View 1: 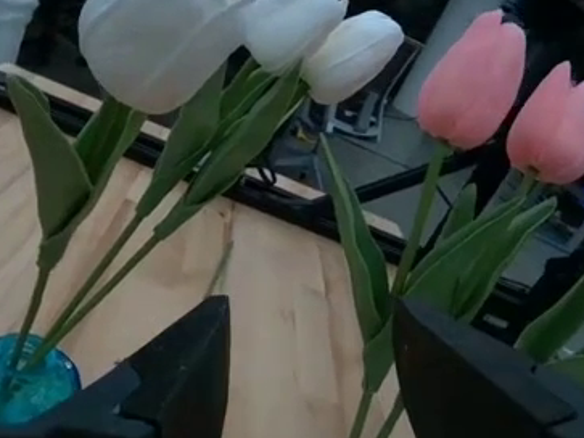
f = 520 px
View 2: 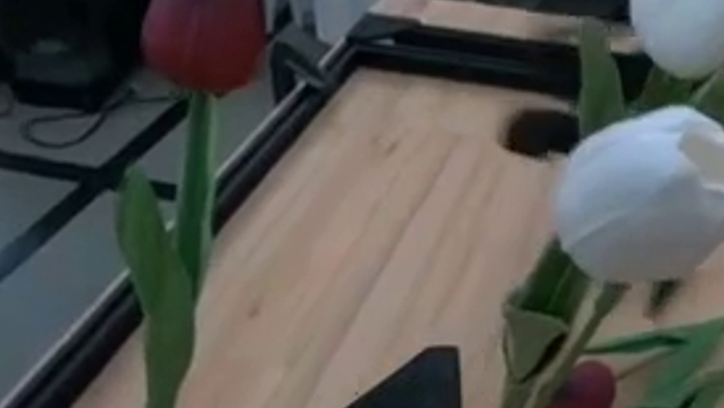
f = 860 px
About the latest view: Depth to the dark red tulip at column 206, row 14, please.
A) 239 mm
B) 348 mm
A
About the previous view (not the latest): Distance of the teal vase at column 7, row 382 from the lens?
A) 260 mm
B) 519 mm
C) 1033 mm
A
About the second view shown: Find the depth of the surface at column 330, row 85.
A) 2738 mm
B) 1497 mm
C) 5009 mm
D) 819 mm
D
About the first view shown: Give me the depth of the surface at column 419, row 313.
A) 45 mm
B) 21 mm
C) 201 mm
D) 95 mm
D
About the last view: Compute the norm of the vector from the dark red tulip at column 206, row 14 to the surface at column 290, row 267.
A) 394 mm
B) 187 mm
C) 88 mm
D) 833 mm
A
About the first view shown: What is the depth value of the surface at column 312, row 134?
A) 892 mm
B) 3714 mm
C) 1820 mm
B
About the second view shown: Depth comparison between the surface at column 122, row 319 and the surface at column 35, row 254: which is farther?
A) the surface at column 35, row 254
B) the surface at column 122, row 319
A
